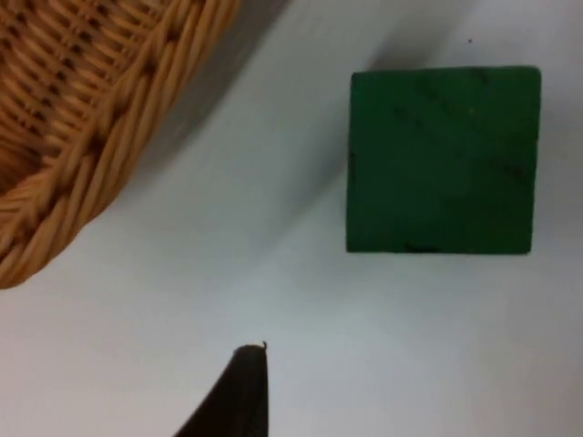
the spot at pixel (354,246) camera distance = 15.3 cm
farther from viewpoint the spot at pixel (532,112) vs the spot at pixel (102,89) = the spot at pixel (102,89)
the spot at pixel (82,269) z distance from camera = 21.9 cm
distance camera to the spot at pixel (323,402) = 21.0 cm
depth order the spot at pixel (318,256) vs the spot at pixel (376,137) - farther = the spot at pixel (318,256)
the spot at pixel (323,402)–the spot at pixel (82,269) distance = 10.7 cm
